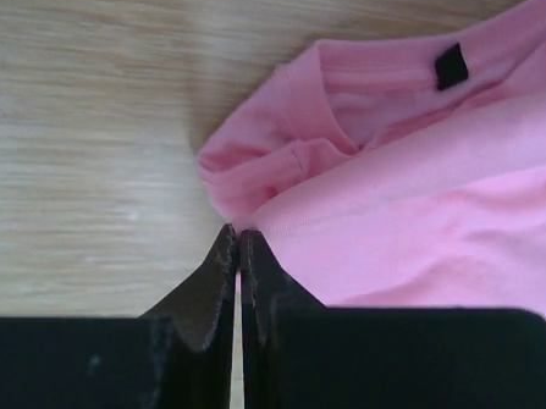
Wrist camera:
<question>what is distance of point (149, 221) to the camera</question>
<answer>22.7 cm</answer>
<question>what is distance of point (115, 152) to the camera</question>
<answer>20.6 cm</answer>
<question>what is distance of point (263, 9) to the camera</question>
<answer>19.5 cm</answer>
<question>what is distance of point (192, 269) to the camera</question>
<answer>24.6 cm</answer>
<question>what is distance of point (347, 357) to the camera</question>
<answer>3.3 cm</answer>
